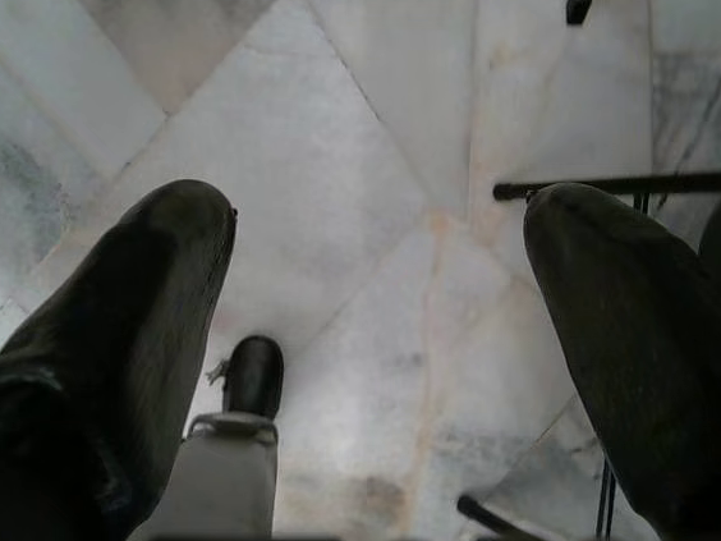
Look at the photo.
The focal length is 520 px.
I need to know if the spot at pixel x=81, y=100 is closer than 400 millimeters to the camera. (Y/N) N
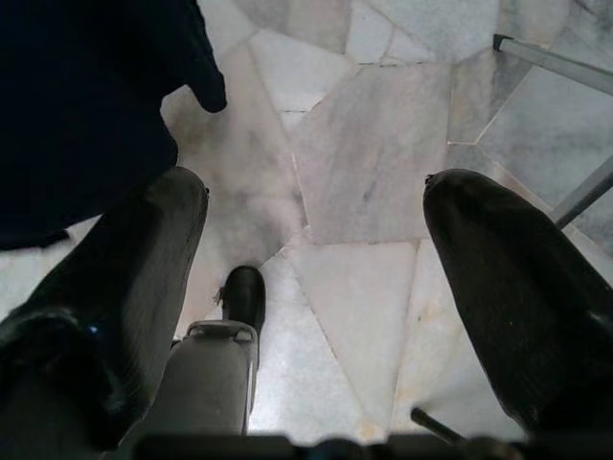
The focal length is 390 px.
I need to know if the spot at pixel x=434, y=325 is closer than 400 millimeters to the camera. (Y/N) N
